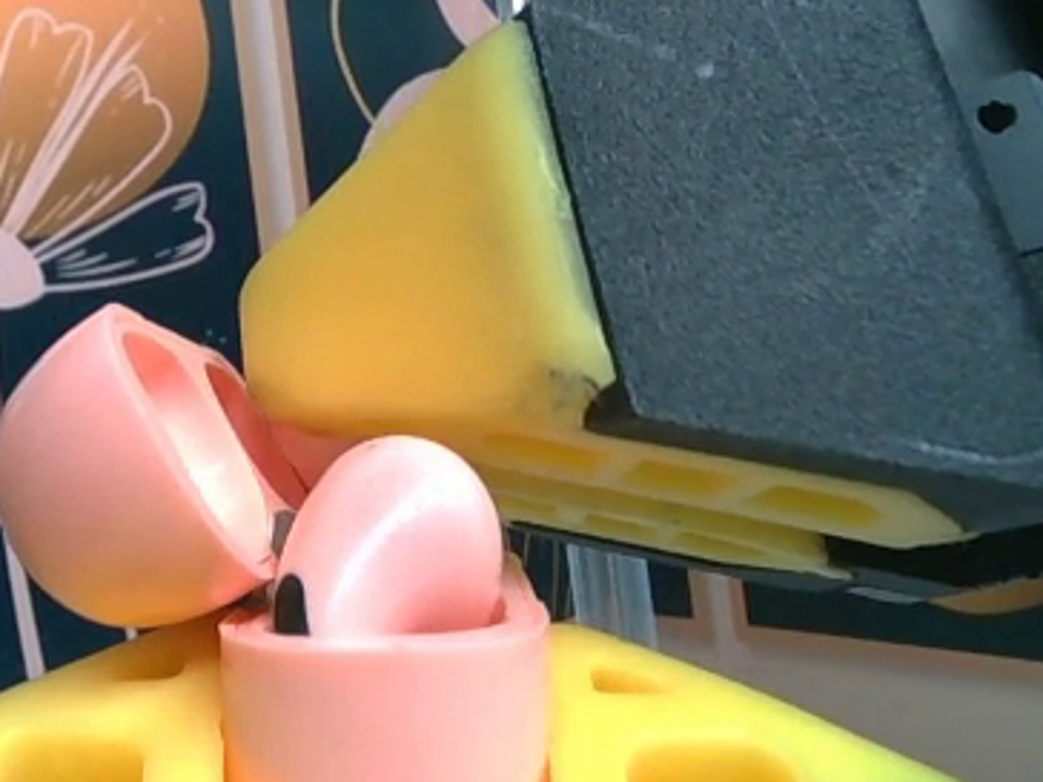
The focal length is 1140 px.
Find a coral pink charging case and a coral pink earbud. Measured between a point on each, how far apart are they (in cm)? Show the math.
Coral pink charging case: at (382, 774), depth ≈ 6.3 cm
Coral pink earbud: at (391, 548), depth ≈ 7.2 cm
Difference in the image plane ≈ 1.0 cm
Depth difference = 7.2 - 6.3 = 0.9 cm
Distance = √(difference in the image plane² + depth difference²) = √(1.0² + 0.9²) = 1.3 cm
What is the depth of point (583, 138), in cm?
8.9
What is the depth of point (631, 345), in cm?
8.4
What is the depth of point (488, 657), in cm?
6.5
